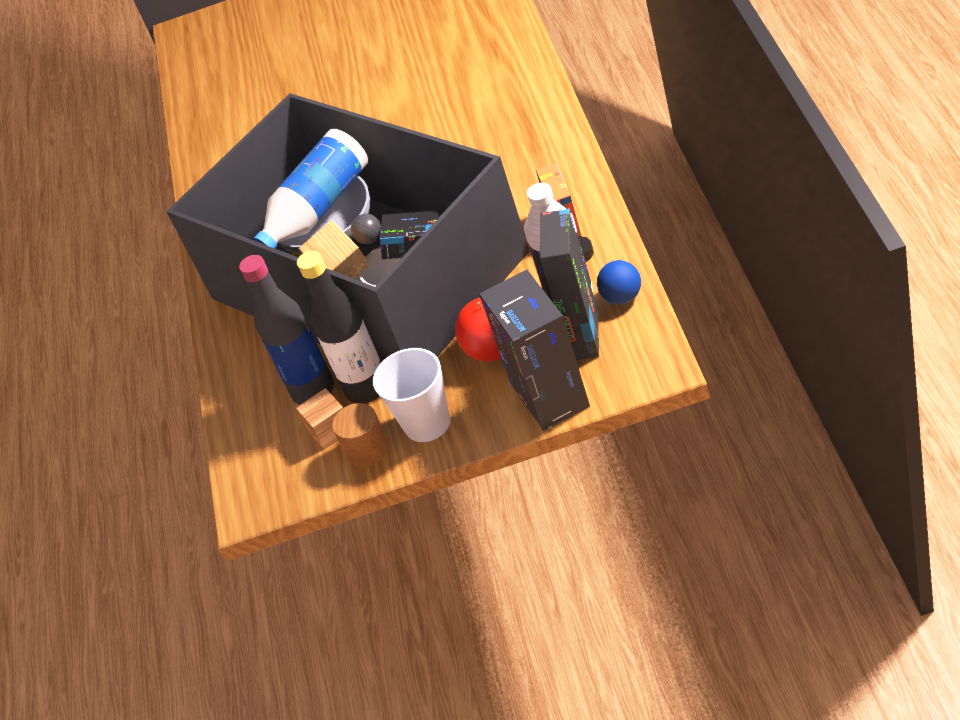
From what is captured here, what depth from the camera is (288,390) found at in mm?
2062

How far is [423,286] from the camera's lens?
1.998 meters

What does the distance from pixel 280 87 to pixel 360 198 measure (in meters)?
0.457

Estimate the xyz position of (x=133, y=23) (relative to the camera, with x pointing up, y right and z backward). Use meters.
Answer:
(0.852, -0.877, -4.039)

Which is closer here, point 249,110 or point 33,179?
point 249,110

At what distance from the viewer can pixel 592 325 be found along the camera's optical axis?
6.489 ft

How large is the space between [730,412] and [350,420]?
3.143 feet

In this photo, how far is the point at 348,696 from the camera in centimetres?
251.5

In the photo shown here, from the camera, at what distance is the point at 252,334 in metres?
2.186

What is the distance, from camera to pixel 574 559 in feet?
8.480

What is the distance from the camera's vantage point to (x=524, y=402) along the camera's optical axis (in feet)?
6.462

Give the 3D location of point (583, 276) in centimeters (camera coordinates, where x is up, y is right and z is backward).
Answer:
(10.3, 12.7, -196.0)

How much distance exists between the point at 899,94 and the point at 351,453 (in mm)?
1671

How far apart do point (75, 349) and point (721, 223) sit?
4.330ft

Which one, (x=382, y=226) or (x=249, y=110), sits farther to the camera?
(x=249, y=110)

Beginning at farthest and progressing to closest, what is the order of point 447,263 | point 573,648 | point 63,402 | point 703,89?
point 63,402 > point 703,89 > point 573,648 > point 447,263

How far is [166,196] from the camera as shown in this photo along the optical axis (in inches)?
138.38
